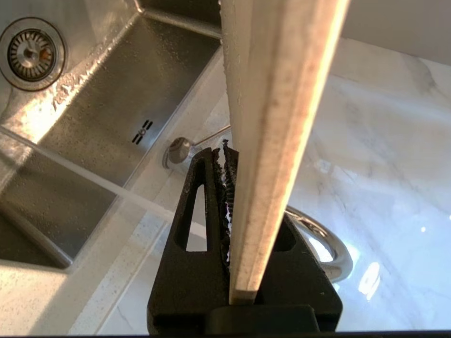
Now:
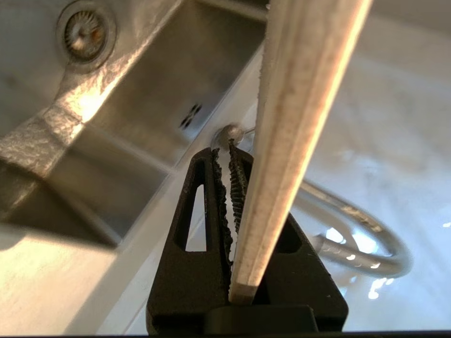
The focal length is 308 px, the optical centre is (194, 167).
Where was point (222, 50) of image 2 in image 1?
[174, 66]
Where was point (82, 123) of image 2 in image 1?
[33, 142]
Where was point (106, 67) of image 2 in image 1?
[57, 85]
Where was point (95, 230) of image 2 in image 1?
[44, 251]
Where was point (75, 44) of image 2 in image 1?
[22, 63]
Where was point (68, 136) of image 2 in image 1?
[19, 156]
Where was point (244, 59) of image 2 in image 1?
[195, 74]
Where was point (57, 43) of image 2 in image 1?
[0, 63]
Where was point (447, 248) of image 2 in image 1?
[395, 252]
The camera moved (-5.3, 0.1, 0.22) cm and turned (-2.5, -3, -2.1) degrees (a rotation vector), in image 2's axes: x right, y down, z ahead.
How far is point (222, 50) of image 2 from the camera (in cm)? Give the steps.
Match in image 1: (174, 66)
Lens distortion: small
With the camera's turn undone = (174, 66) rotated by (2.5, 3, 2.1) degrees = (194, 51)
Shift in x = 194 - 222 = -28 px
Pixels from centre = 194 - 194 = 0 px
Depth = (focal length * move right - pixels from centre * move ahead) / shift = (308 * (-5.3) - 0 * 0.22) / (-28) = (-1632.4 - 0) / (-28) = -1632.4 / (-28) = 58.3 cm
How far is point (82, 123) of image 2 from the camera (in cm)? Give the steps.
Match in image 1: (33, 142)
Lens distortion: small
With the camera's turn undone = (33, 142) rotated by (2.5, 3, 2.1) degrees = (54, 124)
Shift in x = 54 - 82 = -28 px
Pixels from centre = 54 - 194 = -140 px
Depth = (focal length * move right - pixels from centre * move ahead) / shift = (308 * (-5.3) - (-140) * 0.22) / (-28) = (-1632.4 - (-30.8)) / (-28) = -1601.6 / (-28) = 57.2 cm
